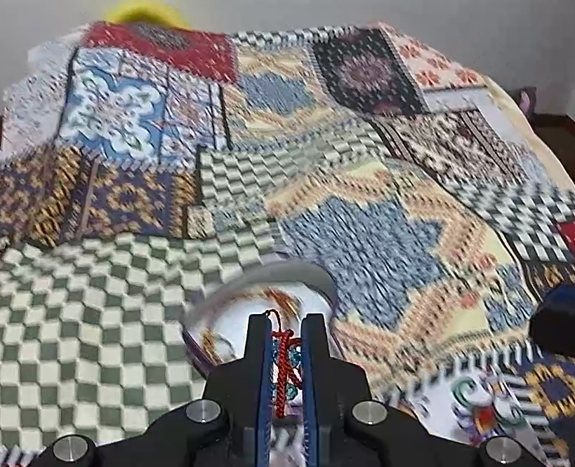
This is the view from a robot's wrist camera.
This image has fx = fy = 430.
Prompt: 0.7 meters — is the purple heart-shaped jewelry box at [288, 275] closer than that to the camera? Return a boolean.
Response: True

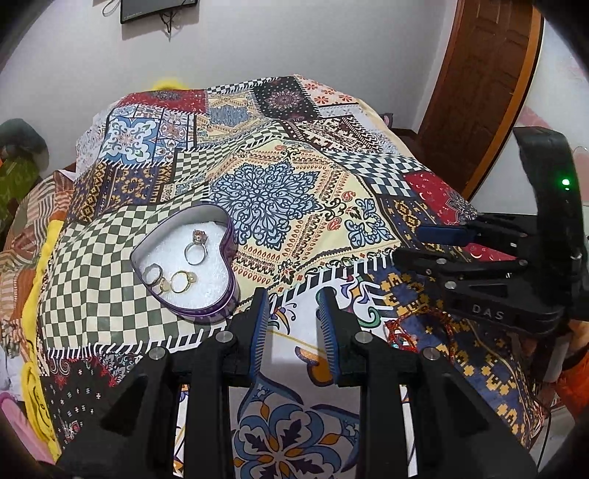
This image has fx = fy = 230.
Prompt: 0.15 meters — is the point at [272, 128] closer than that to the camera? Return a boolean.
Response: False

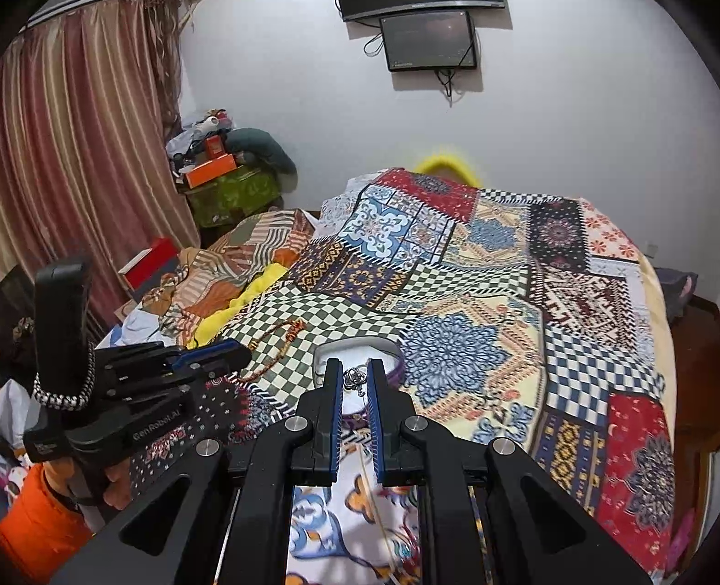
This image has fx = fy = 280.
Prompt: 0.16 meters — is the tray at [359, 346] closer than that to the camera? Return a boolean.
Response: False

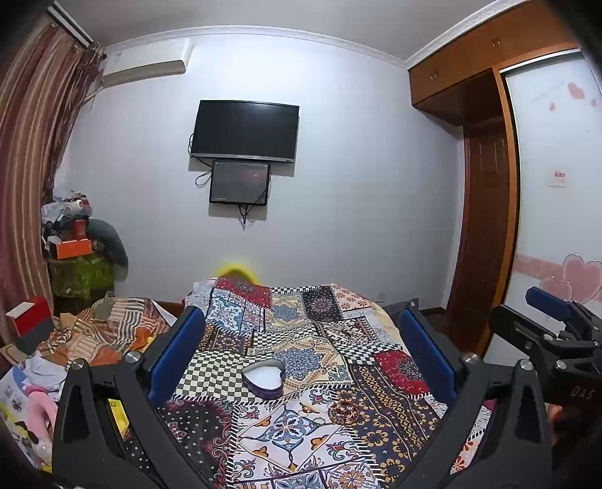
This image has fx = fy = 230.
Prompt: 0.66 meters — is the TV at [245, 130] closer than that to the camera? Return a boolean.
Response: False

